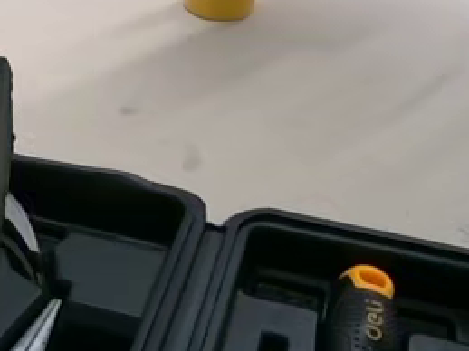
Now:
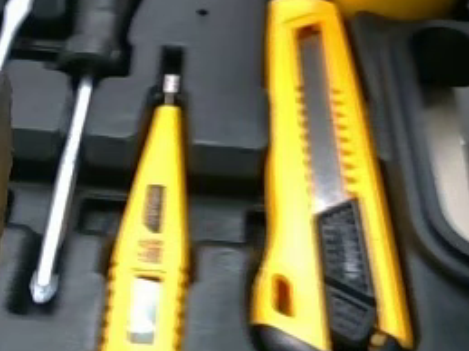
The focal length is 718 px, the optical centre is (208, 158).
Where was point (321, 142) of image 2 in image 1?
out of view
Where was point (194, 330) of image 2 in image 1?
out of view
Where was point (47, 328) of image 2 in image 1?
out of view
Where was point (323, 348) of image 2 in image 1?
out of view
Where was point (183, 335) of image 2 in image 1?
out of view
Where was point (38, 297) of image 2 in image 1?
out of view
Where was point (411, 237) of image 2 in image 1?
out of view
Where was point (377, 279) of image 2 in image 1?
out of view
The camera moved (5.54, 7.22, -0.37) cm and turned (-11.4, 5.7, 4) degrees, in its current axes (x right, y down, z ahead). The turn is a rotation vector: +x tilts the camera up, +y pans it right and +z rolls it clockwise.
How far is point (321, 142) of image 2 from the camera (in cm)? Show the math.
In image 1: out of view, so can't triangulate
Depth by eye: about 19.1 cm
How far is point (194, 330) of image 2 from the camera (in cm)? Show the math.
In image 1: out of view, so can't triangulate
Depth by eye: about 15.2 cm
